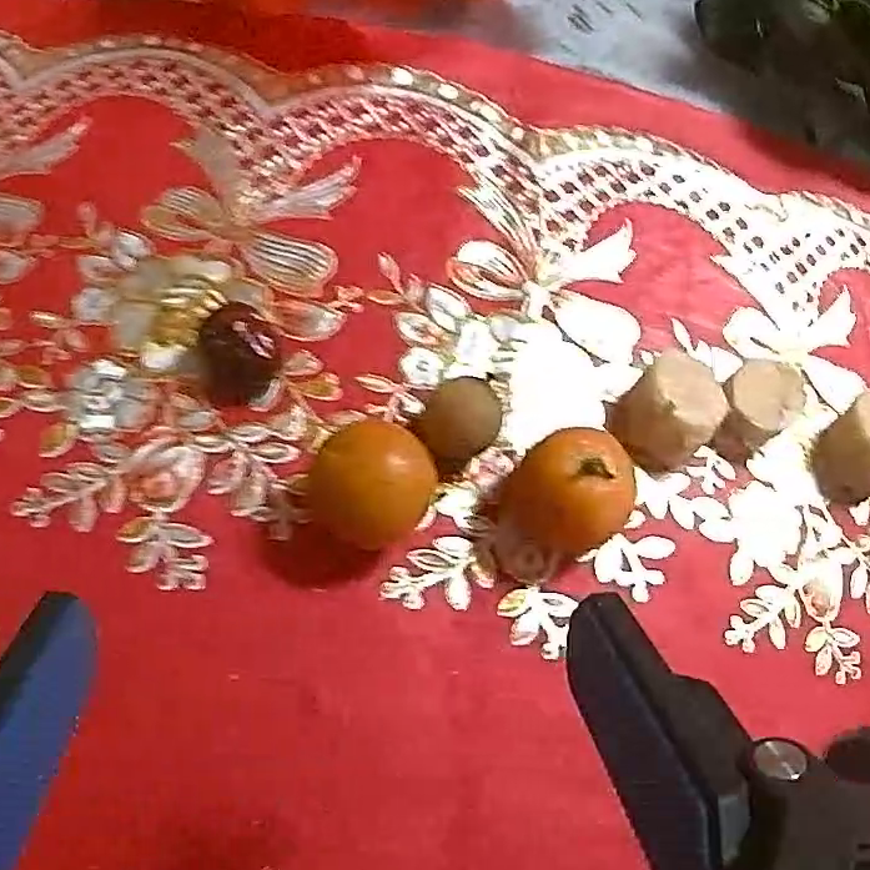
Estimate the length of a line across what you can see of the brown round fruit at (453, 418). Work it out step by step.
Real span ~ 2.2 cm
Opposite edges: (432, 394), (482, 451)
Apparent span = sqrt((482 - 432)**2 + (451 - 394)**2) = 76 px
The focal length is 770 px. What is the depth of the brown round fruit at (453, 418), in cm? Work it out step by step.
Distance = focal length * real span / apparent span = 770 * 2.2 / 76 = 22.3 cm
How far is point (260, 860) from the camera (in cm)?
17.0
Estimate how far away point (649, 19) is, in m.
0.364
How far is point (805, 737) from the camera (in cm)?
19.0
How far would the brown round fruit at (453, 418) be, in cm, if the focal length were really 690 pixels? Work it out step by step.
Distance = focal length * real span / apparent span = 690 * 2.2 / 76 = 20.0 cm
